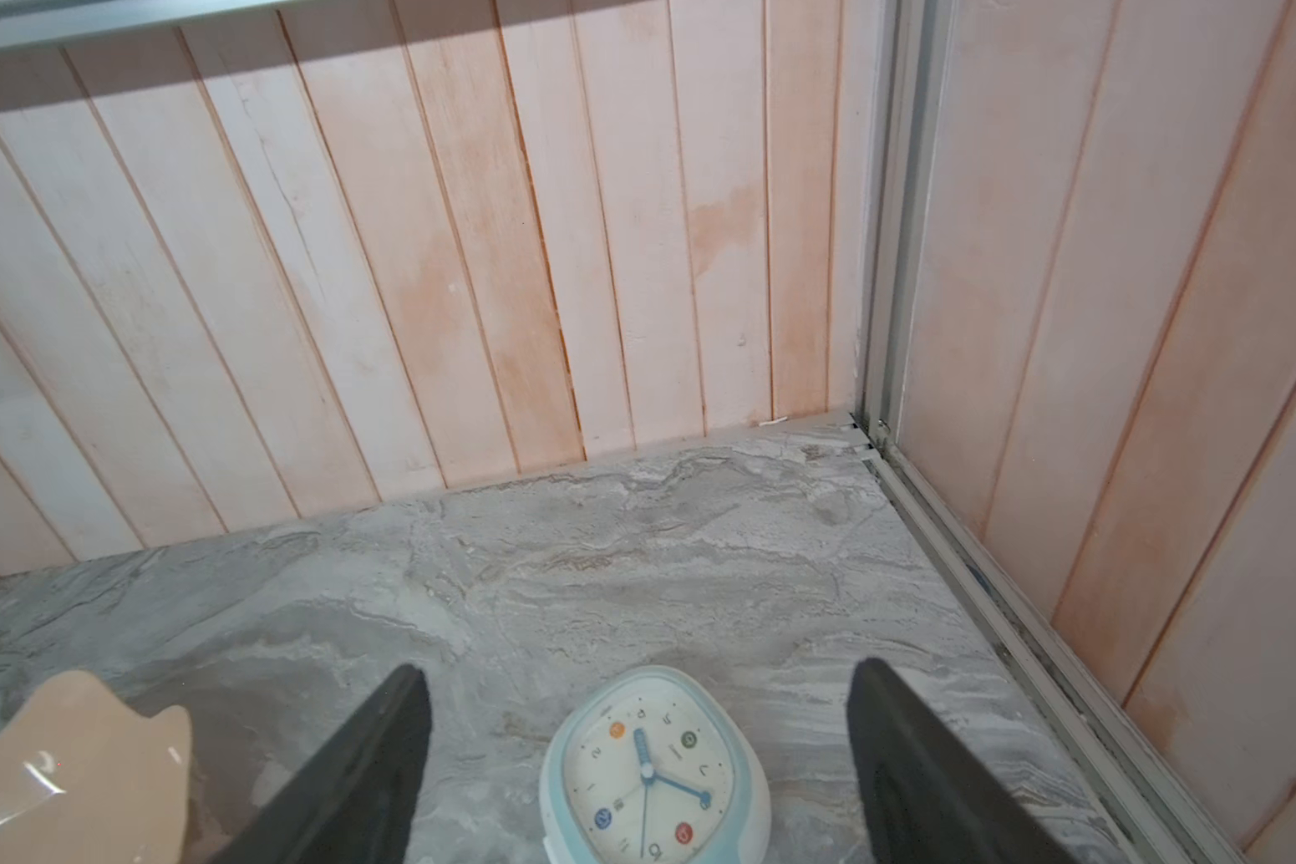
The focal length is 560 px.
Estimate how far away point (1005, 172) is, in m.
0.34
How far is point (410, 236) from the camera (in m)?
0.43
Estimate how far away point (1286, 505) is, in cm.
22.8
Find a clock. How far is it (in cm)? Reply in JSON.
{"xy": [653, 785], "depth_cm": 26.5}
